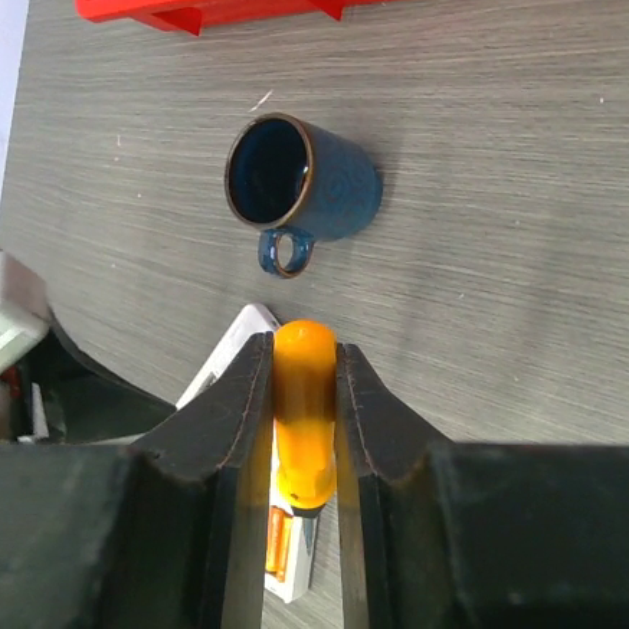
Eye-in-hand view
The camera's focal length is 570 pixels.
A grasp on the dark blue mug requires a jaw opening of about 7.8 cm.
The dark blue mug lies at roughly 34.3 cm from the camera.
